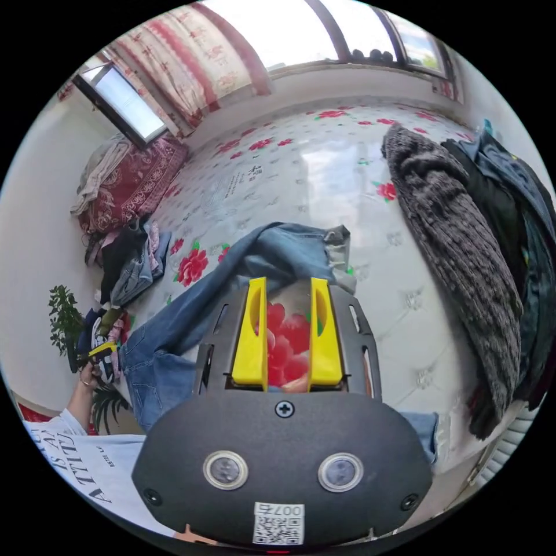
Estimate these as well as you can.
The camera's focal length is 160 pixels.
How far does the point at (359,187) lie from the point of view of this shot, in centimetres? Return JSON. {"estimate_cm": 42.7}
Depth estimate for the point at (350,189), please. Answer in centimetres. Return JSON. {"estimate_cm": 43.5}
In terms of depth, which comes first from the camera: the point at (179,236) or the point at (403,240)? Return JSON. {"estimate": "point at (403,240)"}
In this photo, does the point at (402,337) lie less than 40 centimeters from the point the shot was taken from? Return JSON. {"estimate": true}
